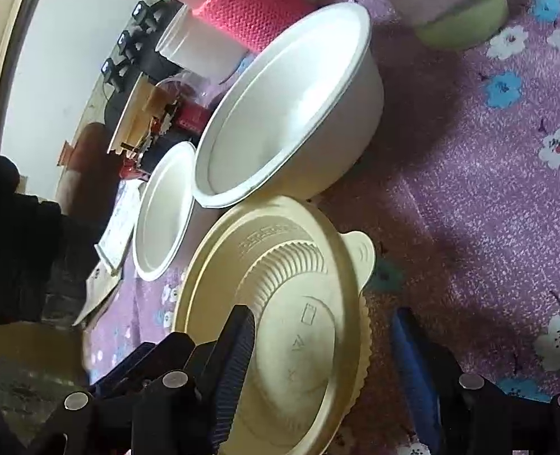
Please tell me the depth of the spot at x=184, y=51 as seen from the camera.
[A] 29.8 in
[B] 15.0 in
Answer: B
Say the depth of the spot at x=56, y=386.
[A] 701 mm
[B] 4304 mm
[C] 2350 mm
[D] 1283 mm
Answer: C
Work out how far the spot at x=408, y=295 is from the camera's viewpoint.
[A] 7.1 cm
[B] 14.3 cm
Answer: B
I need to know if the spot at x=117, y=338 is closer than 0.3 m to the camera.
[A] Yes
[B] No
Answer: B
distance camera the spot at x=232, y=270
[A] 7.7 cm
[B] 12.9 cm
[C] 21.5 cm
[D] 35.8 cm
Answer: C
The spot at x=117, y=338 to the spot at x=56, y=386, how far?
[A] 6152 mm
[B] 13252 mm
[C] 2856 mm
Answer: C
